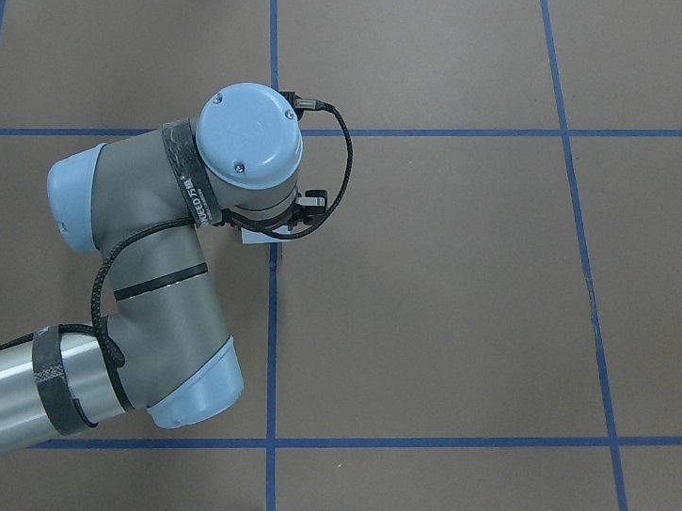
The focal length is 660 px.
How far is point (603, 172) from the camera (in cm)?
88.6
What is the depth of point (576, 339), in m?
0.80
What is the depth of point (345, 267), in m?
0.83
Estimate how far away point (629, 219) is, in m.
0.86
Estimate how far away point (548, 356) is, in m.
0.79
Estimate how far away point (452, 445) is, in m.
0.76
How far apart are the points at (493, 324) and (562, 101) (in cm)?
34.2
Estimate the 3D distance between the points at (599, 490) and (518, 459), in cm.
9.3
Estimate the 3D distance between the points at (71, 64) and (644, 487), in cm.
90.2
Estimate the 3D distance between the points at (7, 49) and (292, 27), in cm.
40.8
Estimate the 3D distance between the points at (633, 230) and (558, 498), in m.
0.35
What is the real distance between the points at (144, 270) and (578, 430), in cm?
56.5
